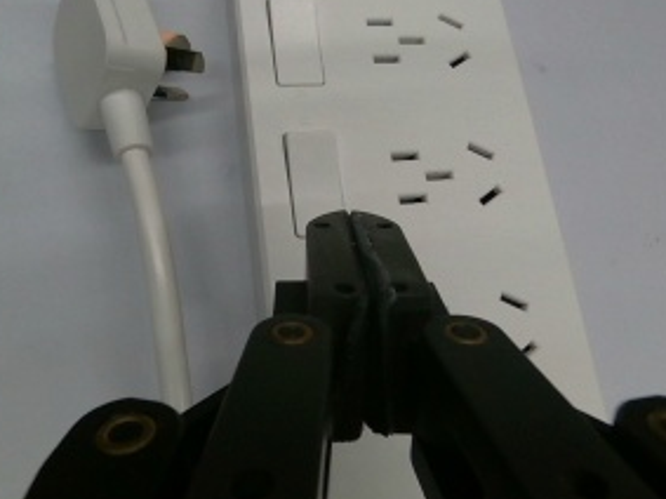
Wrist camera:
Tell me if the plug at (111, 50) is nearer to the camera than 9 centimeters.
No

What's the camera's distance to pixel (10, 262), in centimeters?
Pixel (10, 262) sits about 13.9 centimeters away.

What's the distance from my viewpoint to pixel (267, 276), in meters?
About 0.129 meters from the camera.

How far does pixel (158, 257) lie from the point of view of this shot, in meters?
The camera is 0.121 meters from pixel (158, 257).

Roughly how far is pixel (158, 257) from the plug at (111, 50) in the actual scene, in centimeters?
Approximately 5.2 centimeters.

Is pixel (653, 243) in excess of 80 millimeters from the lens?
Yes

